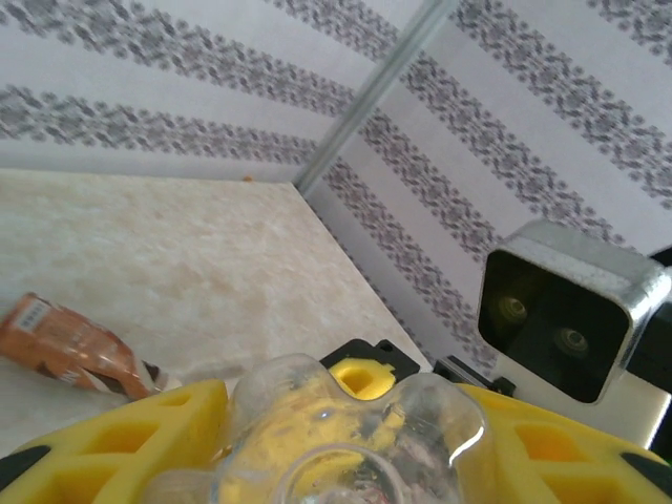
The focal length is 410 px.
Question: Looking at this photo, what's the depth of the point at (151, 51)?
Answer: 20 inches

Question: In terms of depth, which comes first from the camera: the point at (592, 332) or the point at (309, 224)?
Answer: the point at (592, 332)

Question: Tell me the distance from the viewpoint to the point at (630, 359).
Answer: 5 inches

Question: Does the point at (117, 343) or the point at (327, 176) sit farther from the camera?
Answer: the point at (327, 176)

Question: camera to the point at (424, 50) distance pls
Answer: 31 inches

